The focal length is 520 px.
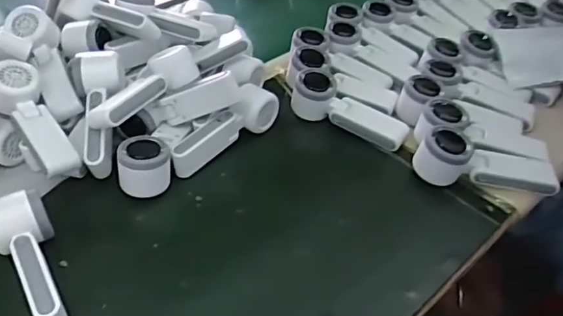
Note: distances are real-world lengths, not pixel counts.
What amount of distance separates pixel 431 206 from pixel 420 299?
0.423ft

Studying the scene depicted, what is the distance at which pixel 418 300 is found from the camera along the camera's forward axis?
50.5cm

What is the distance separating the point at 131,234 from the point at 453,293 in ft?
2.353

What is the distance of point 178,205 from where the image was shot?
60.6cm

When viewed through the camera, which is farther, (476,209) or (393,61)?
(393,61)

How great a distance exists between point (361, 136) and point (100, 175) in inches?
13.15

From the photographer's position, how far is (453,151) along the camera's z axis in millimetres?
608

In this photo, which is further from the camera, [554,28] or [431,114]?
[554,28]

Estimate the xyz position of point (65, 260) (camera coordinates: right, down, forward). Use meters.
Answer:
(-0.224, 0.106, 0.547)

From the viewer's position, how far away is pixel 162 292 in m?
0.516

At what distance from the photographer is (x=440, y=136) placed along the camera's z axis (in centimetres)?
61.5

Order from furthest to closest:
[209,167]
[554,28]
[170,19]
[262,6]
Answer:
[262,6]
[554,28]
[170,19]
[209,167]

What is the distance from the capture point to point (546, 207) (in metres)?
0.751

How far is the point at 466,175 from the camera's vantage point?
0.623 metres

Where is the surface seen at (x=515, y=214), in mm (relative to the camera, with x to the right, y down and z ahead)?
(269, 65, 597)

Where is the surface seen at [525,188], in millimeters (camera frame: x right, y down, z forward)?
(290, 36, 613)

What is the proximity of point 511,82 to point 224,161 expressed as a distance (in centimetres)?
43.4

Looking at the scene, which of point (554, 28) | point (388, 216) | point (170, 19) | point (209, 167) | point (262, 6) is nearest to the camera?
point (388, 216)

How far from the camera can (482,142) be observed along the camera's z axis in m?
0.648

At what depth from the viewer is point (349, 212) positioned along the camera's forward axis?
60.5 cm

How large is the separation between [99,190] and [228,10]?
0.615 meters

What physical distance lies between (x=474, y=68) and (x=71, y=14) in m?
0.594

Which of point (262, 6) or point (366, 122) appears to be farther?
point (262, 6)
